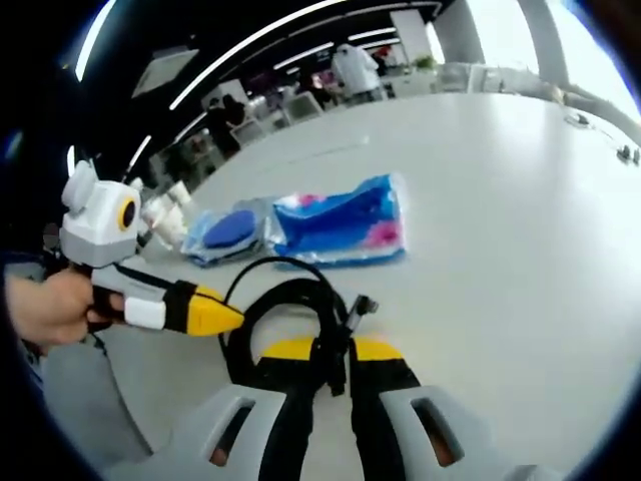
Question: What's the distance to the spot at pixel (209, 190) from the camera position? Don't use digits.
Answer: sixty-one centimetres

Question: What's the distance to the blue packet at (346, 222) from the camera position? Don't use digits.
Answer: twenty centimetres

Question: What's the distance to the blue lid at (225, 232) from the camera position? Don't use digits.
Answer: twenty-nine centimetres

Question: What's the distance to the spot at pixel (178, 354) from the camera position? Don't use digits.
Answer: seventeen centimetres

Question: What's the distance to the spot at pixel (184, 265) from the camera position? Don't use digits.
Answer: thirty centimetres

